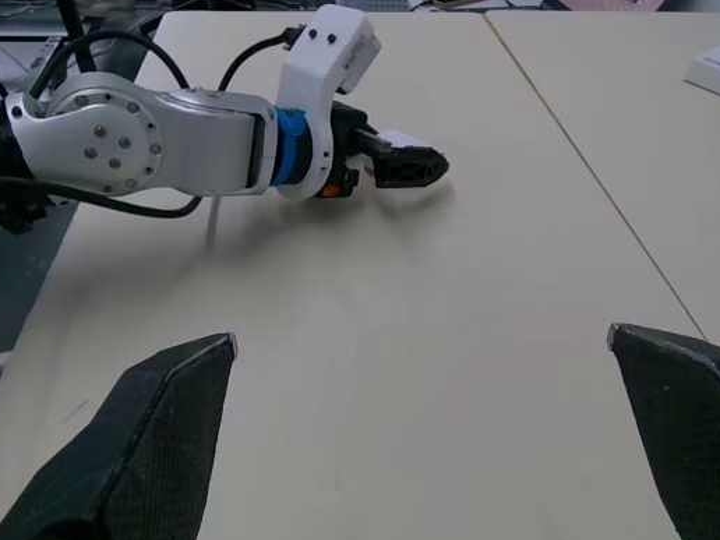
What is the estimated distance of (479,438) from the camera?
0.881ft

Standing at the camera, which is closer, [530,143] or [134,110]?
[134,110]

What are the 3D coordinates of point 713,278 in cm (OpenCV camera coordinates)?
(24.1, 0.6, 36.0)

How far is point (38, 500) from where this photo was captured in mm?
58

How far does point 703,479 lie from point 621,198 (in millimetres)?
394

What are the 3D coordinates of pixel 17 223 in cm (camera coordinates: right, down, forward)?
(-18.7, -2.5, 30.5)

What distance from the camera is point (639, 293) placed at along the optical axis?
1.138 feet

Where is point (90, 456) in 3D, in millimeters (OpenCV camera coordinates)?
(-31, 21, 63)

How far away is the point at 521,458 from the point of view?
0.855ft

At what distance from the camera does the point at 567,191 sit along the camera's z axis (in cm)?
42.8

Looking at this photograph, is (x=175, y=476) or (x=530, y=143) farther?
(x=530, y=143)

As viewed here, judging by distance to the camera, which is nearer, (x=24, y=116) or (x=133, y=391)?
(x=133, y=391)

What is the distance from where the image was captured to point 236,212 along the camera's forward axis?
399 mm

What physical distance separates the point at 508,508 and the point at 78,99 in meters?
0.290

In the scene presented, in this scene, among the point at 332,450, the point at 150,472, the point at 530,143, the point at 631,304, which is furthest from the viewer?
the point at 530,143

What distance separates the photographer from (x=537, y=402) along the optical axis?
284 millimetres

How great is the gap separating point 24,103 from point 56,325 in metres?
0.122

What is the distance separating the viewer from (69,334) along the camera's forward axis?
315 millimetres

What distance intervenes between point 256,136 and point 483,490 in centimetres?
23.8

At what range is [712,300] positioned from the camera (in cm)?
34.4

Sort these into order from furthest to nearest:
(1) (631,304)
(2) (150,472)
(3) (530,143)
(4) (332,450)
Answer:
(3) (530,143) > (1) (631,304) > (4) (332,450) > (2) (150,472)

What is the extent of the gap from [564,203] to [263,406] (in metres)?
0.277

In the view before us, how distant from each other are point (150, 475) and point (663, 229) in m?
0.418
